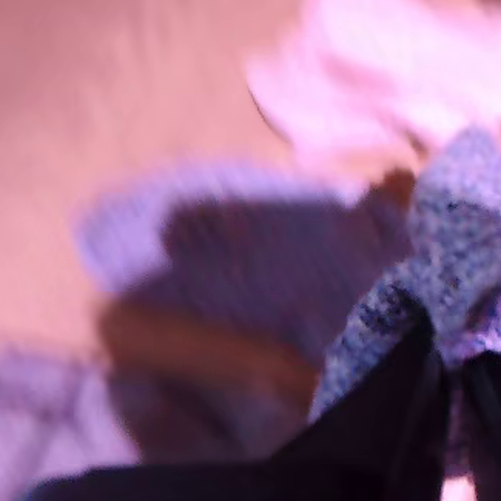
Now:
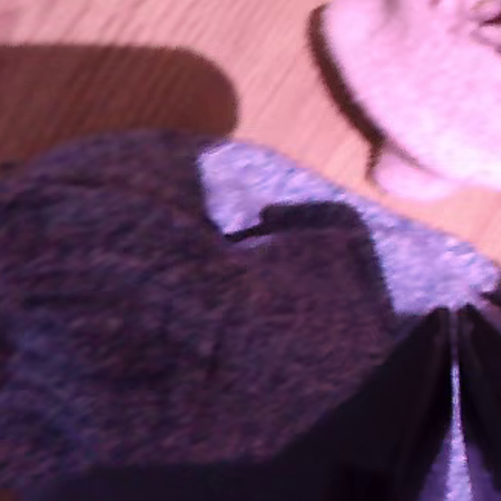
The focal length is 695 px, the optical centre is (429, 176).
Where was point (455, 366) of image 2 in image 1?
on the gripper
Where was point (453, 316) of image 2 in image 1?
on the gripper
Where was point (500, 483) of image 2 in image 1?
on the gripper
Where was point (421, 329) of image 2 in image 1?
on the gripper
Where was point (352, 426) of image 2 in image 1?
on the gripper
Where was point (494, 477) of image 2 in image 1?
on the gripper
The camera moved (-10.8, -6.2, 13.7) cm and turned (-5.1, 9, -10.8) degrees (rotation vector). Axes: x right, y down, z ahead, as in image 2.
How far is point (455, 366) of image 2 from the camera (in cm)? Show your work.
Same point in image 1: it moves with the camera, so can't triangulate
Depth ≈ 12.0 cm
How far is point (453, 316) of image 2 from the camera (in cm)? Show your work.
Same point in image 1: it moves with the camera, so can't triangulate
Depth ≈ 13.0 cm
